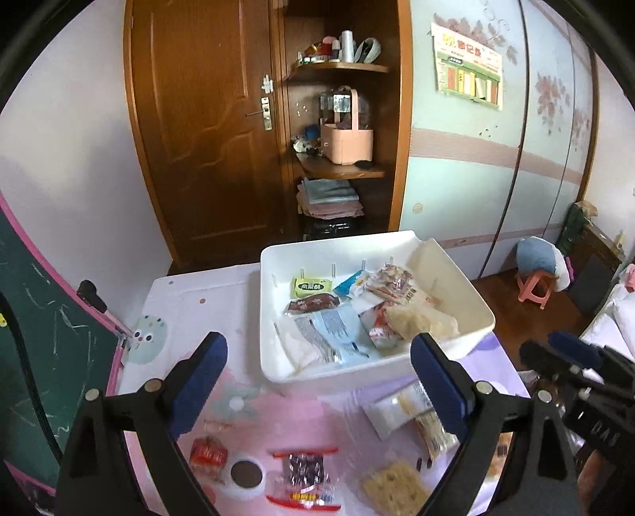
1. Of the two, the pink basket near 347,139 and the white plastic bin near 472,318, which is closest to the camera?
white plastic bin
2. Distance of the wooden door near 206,119 from the lens (millimetres)? Number only.
1071
3. Find the distance between the red-striped candy bag near 303,476 and the camera. (Unit: millimetres) Number only.
200
4. Now find how far the white plastic bin near 472,318 is from the red-striped candy bag near 303,476. (Unit: millimetres) Number only.
323
5. Quick one: depth of point 380,183 (millimetres)? Number only.
943
6. Tell me the depth offset from point 335,249 to point 166,96. (Unit: millimetres) Number only.
470
7. Check whether point 271,258 lies at a greater depth than point 228,236.
no
